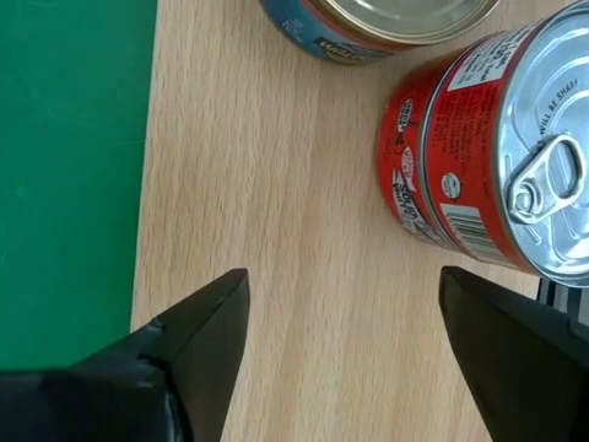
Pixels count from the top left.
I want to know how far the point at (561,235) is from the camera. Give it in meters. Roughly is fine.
0.13 meters

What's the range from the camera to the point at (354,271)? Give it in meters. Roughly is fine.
0.18 meters

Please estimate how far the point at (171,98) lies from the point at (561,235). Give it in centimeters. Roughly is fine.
14 centimeters

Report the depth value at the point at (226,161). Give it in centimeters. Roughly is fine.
15 centimeters

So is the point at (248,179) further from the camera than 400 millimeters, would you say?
No

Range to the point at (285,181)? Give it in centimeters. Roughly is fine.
16 centimeters

